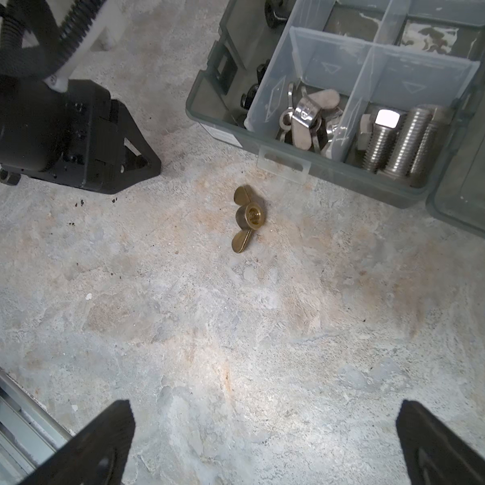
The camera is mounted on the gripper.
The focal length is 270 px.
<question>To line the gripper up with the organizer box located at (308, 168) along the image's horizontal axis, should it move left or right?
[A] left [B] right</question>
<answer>[B] right</answer>
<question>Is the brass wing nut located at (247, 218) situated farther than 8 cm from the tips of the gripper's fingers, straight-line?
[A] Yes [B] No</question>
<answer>[A] Yes</answer>
